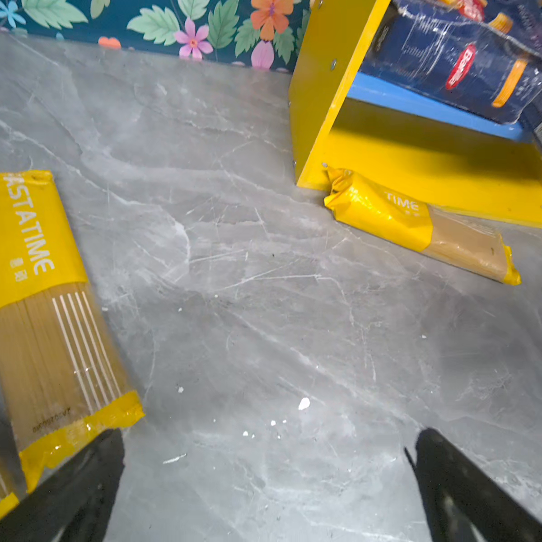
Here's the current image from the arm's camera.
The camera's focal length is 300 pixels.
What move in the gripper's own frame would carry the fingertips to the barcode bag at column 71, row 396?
15.1 cm left; 9.3 cm down; 10.8 cm forward.
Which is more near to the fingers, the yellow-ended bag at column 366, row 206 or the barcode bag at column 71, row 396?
The barcode bag.
